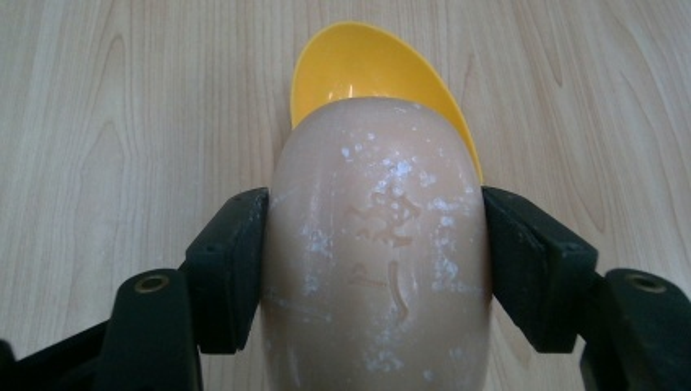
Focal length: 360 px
Q1. I need to know: is pixel <365, 204> nearer the camera than pixel <688, 165> is?
A1. yes

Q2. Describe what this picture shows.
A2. A black gripper holds a beige, soap-like bar with white flecks in front of a shiny yellow object, over a light wood-grain surface.

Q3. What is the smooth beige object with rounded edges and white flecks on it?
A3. It looks like a bar of soap.

Q4. Assess if pixel <543, 328> is at a larger distance from the camera than the yellow bowl located at <359, 74>.
A4. no

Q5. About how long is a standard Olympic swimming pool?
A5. An Olympic swimming pool is 50 metres long.

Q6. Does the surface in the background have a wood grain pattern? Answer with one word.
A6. Yes

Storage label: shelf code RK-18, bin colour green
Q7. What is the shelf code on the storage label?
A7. RK-18

Q8. Next: pixel <690, 230> or the pale pink oval soap bar located at <375, 245>, which is closer to the camera? Answer in a sentence.
A8. From the camera's viewpoint, the closer of pixel <690, 230> and the pale pink oval soap bar located at <375, 245> is the pale pink oval soap bar located at <375, 245>.

